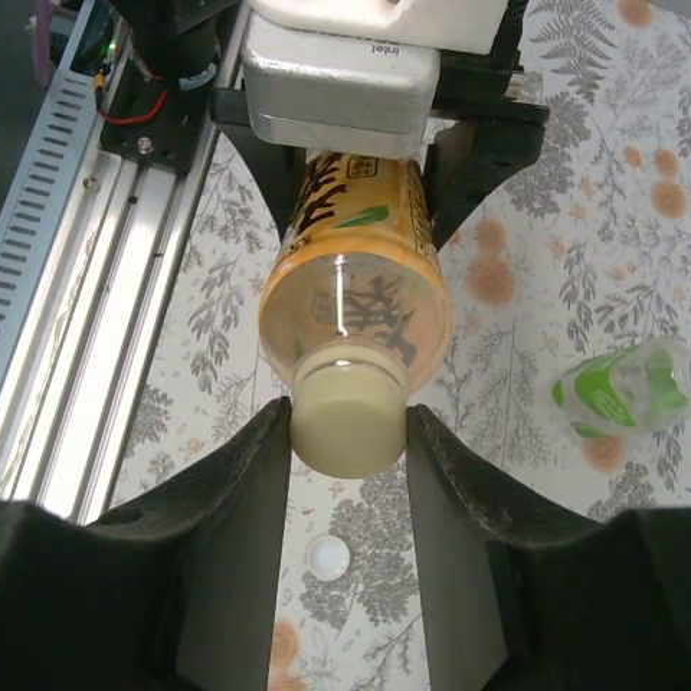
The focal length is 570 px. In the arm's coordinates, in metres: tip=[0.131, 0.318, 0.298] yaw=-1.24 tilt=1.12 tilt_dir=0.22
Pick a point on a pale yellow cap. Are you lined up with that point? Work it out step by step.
Pale yellow cap: pixel (349, 439)
Spot straight below the gripper: (347, 416)
Offset right in the image ≈ -0.001 m
Offset up in the image ≈ -0.006 m
Image right, in the arm's axes = (cos(yaw), sin(yaw)) = (cos(-1.24), sin(-1.24)) = (0.325, -0.946)
Image up, in the arm's axes = (-sin(yaw), cos(yaw)) = (0.946, 0.325)
Move = offset right · image right + offset up · image up = -0.001 · (0.325, -0.946) + (-0.006) · (0.946, 0.325) = (-0.006, -0.001) m
Target = tip + move = (0.131, 0.318) + (-0.006, -0.001) = (0.125, 0.317) m
Length of the move = √((-0.006)² + (-0.001)²) = 0.006 m
Lined up (within 0.02 m)? 0.006 < 0.02, so yes
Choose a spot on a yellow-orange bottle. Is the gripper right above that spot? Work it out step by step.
Yellow-orange bottle: pixel (351, 294)
Spot straight below the gripper: (347, 416)
Offset right in the image ≈ 0.001 m
Offset up in the image ≈ 0.034 m
Image right, in the arm's axes = (cos(yaw), sin(yaw)) = (cos(-1.24), sin(-1.24)) = (0.325, -0.946)
Image up, in the arm's axes = (-sin(yaw), cos(yaw)) = (0.946, 0.325)
Move = offset right · image right + offset up · image up = 0.001 · (0.325, -0.946) + 0.034 · (0.946, 0.325) = (0.032, 0.010) m
Target = tip + move = (0.131, 0.318) + (0.032, 0.010) = (0.163, 0.328) m
Length of the move = √(0.032² + 0.010²) = 0.034 m
Lined up (within 0.02 m)? 0.034 ≥ 0.02, so no
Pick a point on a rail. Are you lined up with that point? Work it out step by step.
Rail: pixel (49, 287)
Spot straight below the gripper: (347, 416)
Offset right in the image ≈ -0.160 m
Offset up in the image ≈ 0.119 m
Image right, in the arm's axes = (cos(yaw), sin(yaw)) = (cos(-1.24), sin(-1.24)) = (0.325, -0.946)
Image up, in the arm's axes = (-sin(yaw), cos(yaw)) = (0.946, 0.325)
Move = offset right · image right + offset up · image up = -0.160 · (0.325, -0.946) + 0.119 · (0.946, 0.325) = (0.061, 0.190) m
Target = tip + move = (0.131, 0.318) + (0.061, 0.190) = (0.192, 0.508) m
Length of the move = √(0.061² + 0.190²) = 0.200 m
Lined up (within 0.02 m)? 0.200 ≥ 0.02, so no
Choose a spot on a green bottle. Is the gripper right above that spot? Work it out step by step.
Green bottle: pixel (618, 392)
Spot straight below the gripper: (347, 416)
Offset right in the image ≈ 0.233 m
Offset up in the image ≈ 0.045 m
Image right, in the arm's axes = (cos(yaw), sin(yaw)) = (cos(-1.24), sin(-1.24)) = (0.325, -0.946)
Image up, in the arm's axes = (-sin(yaw), cos(yaw)) = (0.946, 0.325)
Move = offset right · image right + offset up · image up = 0.233 · (0.325, -0.946) + 0.045 · (0.946, 0.325) = (0.118, -0.206) m
Target = tip + move = (0.131, 0.318) + (0.118, -0.206) = (0.249, 0.112) m
Length of the move = √(0.118² + (-0.206)²) = 0.237 m
Lined up (within 0.02 m)? 0.237 ≥ 0.02, so no
